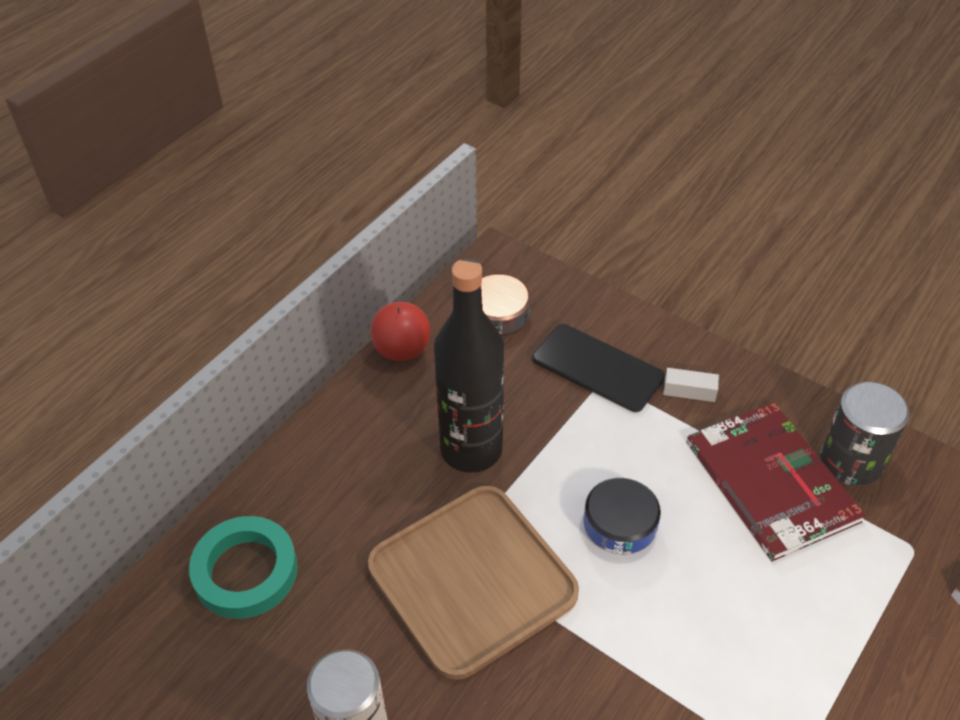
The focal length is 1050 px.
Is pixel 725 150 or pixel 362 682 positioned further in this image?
pixel 725 150

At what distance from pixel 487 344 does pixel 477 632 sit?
12.03 inches

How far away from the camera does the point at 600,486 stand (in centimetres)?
119.9

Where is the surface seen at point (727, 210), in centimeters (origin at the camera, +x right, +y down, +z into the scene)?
(59.2, -35.8, 252.3)

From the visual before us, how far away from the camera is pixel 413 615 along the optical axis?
1131 mm

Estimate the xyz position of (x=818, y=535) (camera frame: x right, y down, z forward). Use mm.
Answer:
(378, 196, 1179)

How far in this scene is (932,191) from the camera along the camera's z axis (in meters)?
2.562

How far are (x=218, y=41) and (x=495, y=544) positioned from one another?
2.277 metres

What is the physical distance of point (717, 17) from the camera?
3.075 m

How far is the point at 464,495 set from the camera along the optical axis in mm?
1221

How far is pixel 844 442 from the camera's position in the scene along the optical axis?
1195mm

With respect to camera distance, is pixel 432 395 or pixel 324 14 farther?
pixel 324 14

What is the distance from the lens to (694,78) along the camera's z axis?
2878mm

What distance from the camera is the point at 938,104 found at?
2.791m

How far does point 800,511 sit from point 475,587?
380 millimetres

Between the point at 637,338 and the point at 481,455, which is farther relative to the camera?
the point at 637,338

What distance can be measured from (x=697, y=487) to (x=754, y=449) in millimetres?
86
